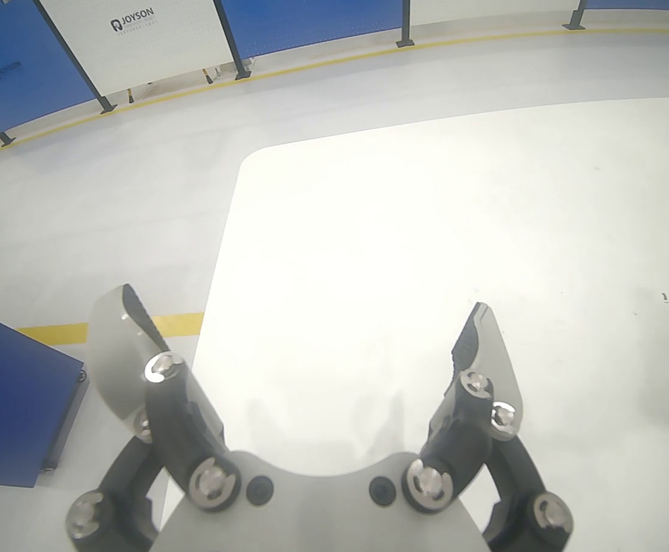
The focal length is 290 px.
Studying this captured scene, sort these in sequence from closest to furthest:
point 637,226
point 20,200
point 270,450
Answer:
point 270,450, point 637,226, point 20,200

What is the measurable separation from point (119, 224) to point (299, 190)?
5.490 feet

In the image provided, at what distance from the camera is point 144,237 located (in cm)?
150.2

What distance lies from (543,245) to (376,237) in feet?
0.614

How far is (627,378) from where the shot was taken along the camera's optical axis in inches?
9.14

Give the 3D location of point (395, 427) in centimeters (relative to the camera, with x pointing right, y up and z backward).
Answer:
(5.1, -12.7, -23.5)

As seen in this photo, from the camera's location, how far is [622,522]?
0.175m

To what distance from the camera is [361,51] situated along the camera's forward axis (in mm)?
2659

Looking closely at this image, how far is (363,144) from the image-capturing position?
496 mm

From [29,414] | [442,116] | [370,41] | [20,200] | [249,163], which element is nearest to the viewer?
[249,163]

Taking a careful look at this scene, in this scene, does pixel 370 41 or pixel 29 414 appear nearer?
pixel 29 414

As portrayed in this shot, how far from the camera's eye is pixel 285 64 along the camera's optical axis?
9.115 feet

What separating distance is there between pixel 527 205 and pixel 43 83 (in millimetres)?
4445

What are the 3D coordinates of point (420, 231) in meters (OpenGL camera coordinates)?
(0.107, 0.055, -0.364)

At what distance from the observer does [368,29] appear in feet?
8.341

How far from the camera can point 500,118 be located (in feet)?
1.600

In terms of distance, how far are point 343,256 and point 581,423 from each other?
270mm

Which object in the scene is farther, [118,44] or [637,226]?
[118,44]

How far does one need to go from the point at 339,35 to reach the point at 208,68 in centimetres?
133.0

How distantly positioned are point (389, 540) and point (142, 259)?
5.468 ft

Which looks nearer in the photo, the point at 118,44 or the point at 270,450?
the point at 270,450

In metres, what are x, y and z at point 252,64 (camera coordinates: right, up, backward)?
(-0.821, 2.111, -2.877)

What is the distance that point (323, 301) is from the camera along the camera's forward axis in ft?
1.053
